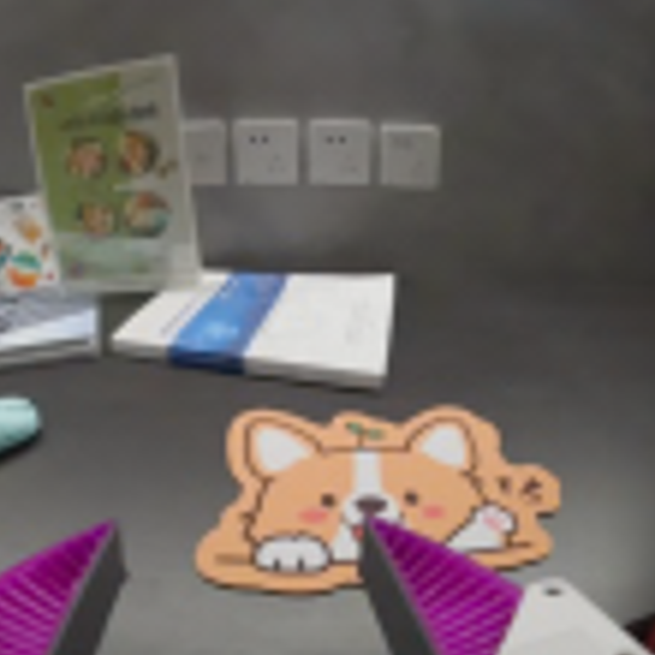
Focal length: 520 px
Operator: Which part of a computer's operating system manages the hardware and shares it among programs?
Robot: The kernel
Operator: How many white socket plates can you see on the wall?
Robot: There are four white plates on the wall.
Operator: camera-to-surface at x=312, y=50 minus camera-to-dark table located at x=634, y=407? Answer in a sentence.
Robot: Along the optical axis, the surface at x=312, y=50 is offset behind the dark table located at x=634, y=407 by 15.2 cm.
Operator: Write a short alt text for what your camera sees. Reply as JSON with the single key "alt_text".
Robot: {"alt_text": "A cartoon dog-shaped mat on a dark surface in front of two purple and grey gripper fingers, with a white box with a blue band and a green upright sign behind it."}
Operator: Depth estimate for the green upright card located at x=110, y=163, please. Answer in a sentence.
Robot: The estimated depth of the green upright card located at x=110, y=163 from the camera is 60.9 cm.
Operator: How far would I have to move to get from the green upright card located at x=110, y=163 to the dark table located at x=634, y=407 in a straight line? Answer in a sentence.
Robot: distance from the green upright card located at x=110, y=163 to the dark table located at x=634, y=407 is roughly 69.8 cm
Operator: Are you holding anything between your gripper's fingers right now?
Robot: No, nothing is held.
